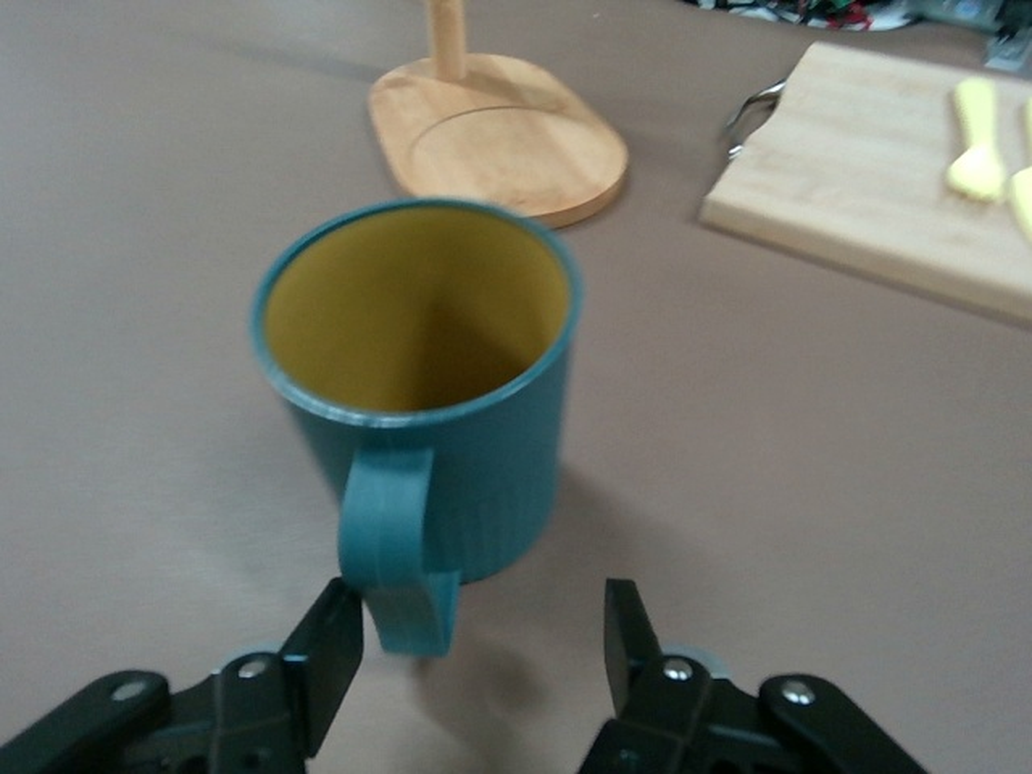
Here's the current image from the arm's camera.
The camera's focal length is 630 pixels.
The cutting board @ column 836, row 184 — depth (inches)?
13.2 inches.

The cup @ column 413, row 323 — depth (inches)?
8.2 inches.

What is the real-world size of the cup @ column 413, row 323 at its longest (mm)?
116 millimetres.

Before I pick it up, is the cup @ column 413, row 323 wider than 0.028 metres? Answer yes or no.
Yes.

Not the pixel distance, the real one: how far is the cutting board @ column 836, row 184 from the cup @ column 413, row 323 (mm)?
260 millimetres.

